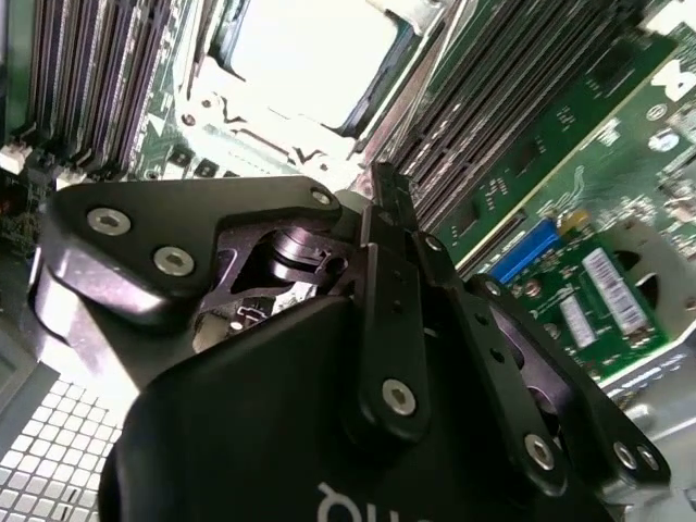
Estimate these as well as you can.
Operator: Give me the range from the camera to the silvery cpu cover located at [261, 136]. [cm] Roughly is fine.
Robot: 16
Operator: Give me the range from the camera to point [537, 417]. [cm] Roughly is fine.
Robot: 8
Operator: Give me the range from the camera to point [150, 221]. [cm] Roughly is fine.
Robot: 8
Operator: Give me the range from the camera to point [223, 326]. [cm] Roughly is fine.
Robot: 22
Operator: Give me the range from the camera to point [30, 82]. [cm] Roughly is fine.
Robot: 15
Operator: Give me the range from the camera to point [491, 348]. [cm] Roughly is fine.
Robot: 9
